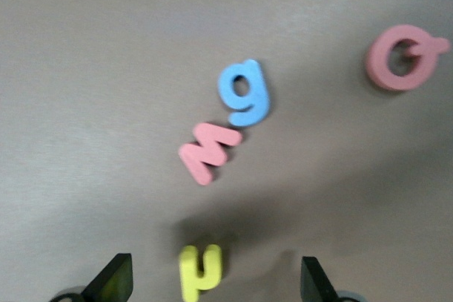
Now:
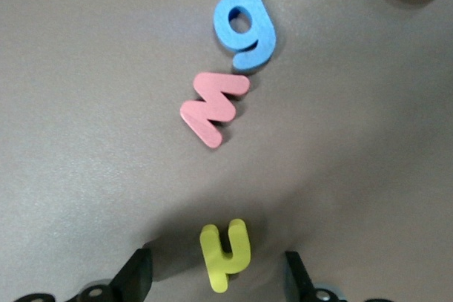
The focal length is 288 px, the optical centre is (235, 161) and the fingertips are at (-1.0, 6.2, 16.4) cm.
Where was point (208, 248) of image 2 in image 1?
[184, 266]
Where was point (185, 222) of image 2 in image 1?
[170, 239]
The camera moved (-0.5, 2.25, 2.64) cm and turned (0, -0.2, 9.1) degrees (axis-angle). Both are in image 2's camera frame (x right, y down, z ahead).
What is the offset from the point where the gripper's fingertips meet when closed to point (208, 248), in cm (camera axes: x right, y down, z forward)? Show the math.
Same point in image 1: (184, 266)
Lens distortion: small
Without the rotation = (184, 266) rotated by (0, 0.2, -9.1) degrees = (202, 273)
Disparity in y = 273 - 248 = 25 px
Pixels from centre = 273 - 161 = 112 px
Depth = (focal length * move down - pixels from centre * move ahead) / disparity = (288 * 2.25 - 112 * 2.64) / 25 = (648 - 295.68) / 25 = 352.32 / 25 = 14.1 cm
Right of the camera = (x - centre x) * depth / focal length = (208 - 235) * 14.1 / 288 = -1.3 cm
Down from the camera = (y - centre y) * depth / focal length = (248 - 161) * 14.1 / 288 = 4.3 cm
From the fingertips = (right, down, depth) - fingertips = (-1.3, 4.3, 14.1) - (-1.0, 6.2, 16.4) = (-0.3, -1.9, -2.3) cm
Between the fingers? no
